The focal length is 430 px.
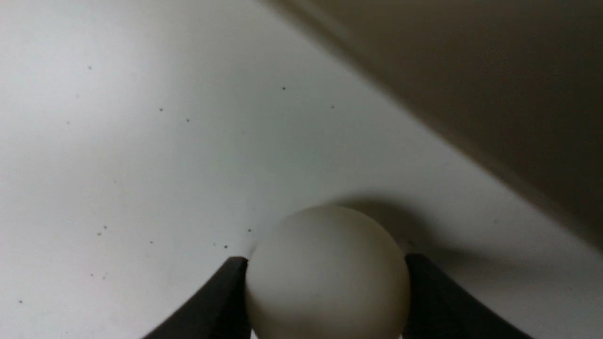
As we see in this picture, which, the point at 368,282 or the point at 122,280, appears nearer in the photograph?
the point at 368,282

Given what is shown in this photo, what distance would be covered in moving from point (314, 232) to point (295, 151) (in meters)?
0.030

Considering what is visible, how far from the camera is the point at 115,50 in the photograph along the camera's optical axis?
0.113 meters

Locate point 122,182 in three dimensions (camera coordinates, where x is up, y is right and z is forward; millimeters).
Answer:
(-2, -53, 120)

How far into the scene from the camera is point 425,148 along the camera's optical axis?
117 mm

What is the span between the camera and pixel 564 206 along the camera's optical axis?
0.120 meters

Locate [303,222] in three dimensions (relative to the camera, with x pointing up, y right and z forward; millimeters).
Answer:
(-10, -2, 98)

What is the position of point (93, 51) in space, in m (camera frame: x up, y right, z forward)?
(0.033, -0.057, 0.113)

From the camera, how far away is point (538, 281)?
4.91 inches

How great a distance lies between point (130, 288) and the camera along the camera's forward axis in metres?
0.126

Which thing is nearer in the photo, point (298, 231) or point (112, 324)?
point (298, 231)

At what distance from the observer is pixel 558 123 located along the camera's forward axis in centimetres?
11.6

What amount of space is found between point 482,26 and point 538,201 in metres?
0.051

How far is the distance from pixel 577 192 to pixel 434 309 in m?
0.058

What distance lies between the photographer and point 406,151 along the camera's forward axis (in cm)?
11.8

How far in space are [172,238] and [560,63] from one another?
0.116 meters

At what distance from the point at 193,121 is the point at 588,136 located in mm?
107

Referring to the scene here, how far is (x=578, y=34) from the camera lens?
110 mm

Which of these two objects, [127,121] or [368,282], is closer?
[368,282]

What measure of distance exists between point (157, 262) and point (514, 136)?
10.6 cm

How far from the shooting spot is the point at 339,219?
0.098 meters
